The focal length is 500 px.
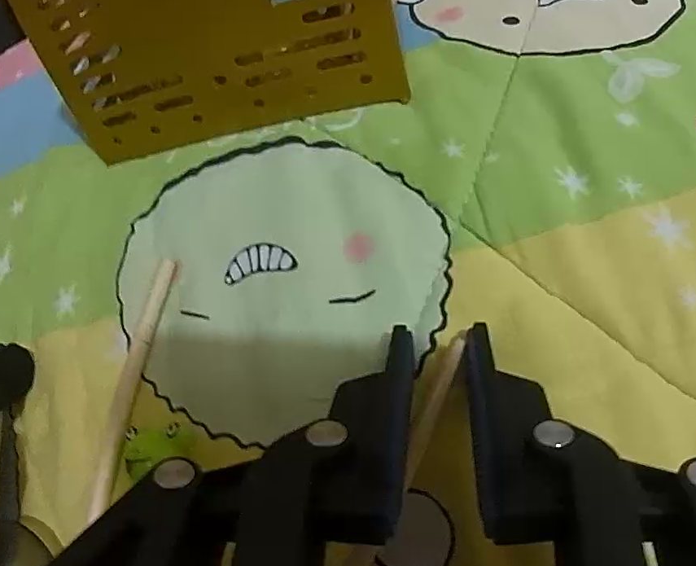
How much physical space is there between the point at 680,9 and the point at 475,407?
20.5cm

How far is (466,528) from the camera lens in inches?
4.08

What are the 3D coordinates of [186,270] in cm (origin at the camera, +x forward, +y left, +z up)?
(16.4, 5.5, 0.3)

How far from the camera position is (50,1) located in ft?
0.486

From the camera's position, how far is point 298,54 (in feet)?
0.567

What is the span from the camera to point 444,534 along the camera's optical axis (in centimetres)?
10.4

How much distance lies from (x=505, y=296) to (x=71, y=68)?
19.1 centimetres

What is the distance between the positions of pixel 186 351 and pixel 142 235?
0.056m

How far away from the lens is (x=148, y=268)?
169 mm

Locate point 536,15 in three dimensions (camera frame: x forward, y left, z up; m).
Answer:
(0.188, -0.082, 0.118)

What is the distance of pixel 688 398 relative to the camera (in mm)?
100

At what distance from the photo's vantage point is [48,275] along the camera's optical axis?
0.604ft

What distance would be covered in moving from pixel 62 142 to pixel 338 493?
0.251 m

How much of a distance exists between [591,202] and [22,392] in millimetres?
207

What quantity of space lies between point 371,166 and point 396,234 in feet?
0.104

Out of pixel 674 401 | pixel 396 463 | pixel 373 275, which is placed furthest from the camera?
pixel 373 275

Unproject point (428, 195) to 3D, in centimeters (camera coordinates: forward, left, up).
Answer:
(15.6, -2.5, 2.8)

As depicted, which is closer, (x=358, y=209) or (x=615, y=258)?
(x=615, y=258)

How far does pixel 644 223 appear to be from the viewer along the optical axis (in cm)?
12.5

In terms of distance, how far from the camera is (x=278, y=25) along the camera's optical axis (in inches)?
6.43

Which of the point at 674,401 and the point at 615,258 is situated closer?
the point at 674,401

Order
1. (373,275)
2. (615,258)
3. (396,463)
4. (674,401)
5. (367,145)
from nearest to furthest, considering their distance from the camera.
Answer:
1. (396,463)
2. (674,401)
3. (615,258)
4. (373,275)
5. (367,145)

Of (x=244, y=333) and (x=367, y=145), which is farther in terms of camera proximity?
(x=367, y=145)
